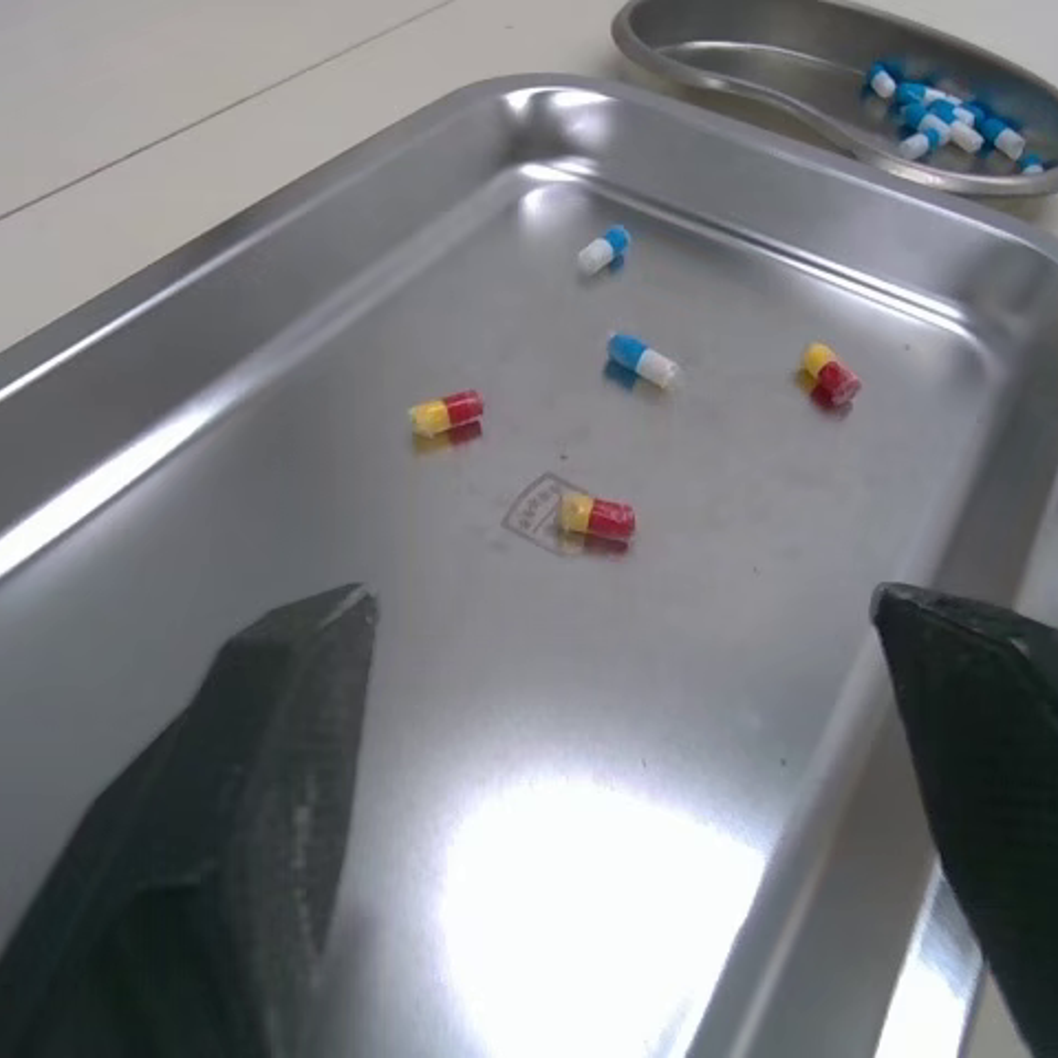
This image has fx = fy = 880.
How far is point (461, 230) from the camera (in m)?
0.265
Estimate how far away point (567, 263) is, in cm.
25.8
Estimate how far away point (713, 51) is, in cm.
35.7
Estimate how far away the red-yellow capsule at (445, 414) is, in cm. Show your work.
Physical span ~ 1.7 cm
Opposite edges: (414, 424), (481, 403)
Apparent span = sqrt((481 - 414)**2 + (424 - 403)**2) = 70 px
Distance from the camera = focal length * physical span / apparent span = 880 * 1.7 / 70 = 21.4 cm
